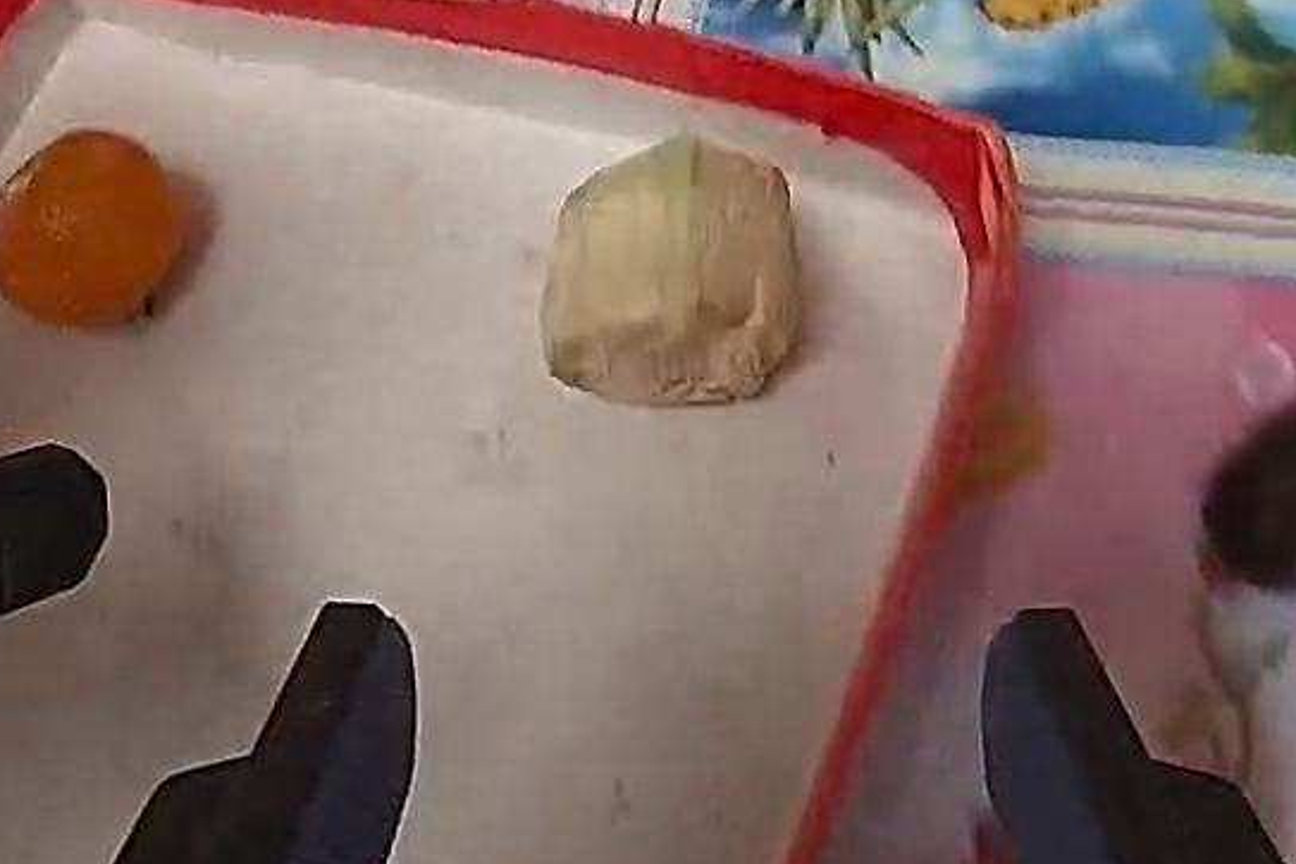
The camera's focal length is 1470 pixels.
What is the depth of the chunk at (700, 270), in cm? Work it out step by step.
Physical span: about 3.7 cm
Edges: (545, 270), (803, 270)
Span in the image = 803 - 545 = 258 px
Distance = focal length * physical span / span in the image = 1470 * 3.7 / 258 = 21.1 cm
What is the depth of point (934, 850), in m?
0.190
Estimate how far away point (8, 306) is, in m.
0.258
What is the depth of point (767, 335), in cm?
20.8
